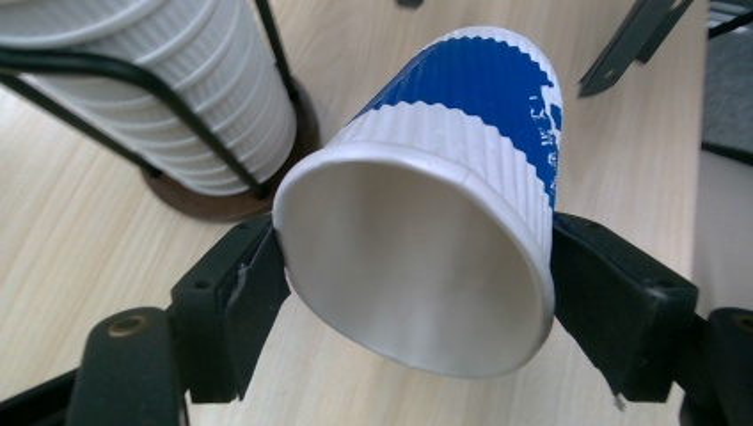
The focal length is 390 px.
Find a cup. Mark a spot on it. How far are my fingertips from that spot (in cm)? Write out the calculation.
Where the fingertips would meet: at (409, 238), depth ≈ 11.4 cm
Cup: at (411, 212), depth ≈ 10.7 cm
Forward = object depth − fingertip depth = 10.7 − 11.4 = -0.7 cm
Right of the fingertips ≈ 0.0 cm
Down from the fingertips ≈ -0.8 cm
Straight-line distance = √(forward² + right² + down²) = √((-0.7)² + 0.0² + (-0.8)²) = 1.1 cm
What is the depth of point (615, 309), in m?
0.072
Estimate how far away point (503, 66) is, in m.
0.091
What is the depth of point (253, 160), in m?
0.192
